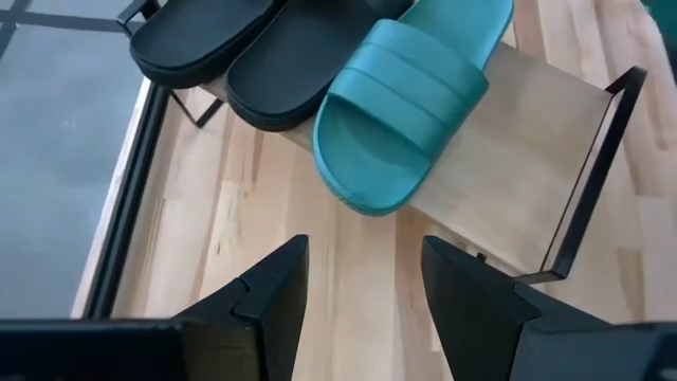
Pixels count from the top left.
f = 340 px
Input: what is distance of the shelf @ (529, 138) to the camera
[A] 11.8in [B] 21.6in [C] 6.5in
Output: A
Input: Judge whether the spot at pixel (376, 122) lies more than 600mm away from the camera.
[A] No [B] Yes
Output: A
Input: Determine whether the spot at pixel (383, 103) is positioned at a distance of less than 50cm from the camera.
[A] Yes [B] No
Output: A
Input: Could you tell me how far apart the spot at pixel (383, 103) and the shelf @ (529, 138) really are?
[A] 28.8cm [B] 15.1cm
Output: B
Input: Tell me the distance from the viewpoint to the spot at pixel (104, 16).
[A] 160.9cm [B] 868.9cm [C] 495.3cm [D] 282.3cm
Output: A
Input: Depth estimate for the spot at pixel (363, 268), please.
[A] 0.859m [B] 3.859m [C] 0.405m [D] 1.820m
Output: C
